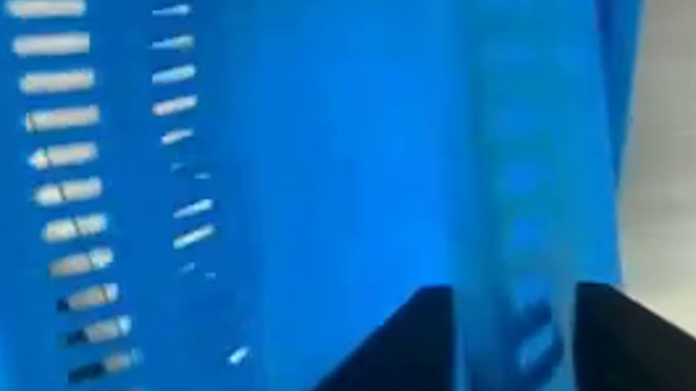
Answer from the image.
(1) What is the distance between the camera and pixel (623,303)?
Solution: 9.6 centimeters
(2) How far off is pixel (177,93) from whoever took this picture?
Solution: 20.7 centimeters
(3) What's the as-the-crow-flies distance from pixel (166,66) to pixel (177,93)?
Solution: 0.7 centimeters
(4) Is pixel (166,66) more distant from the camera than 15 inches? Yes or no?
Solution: no
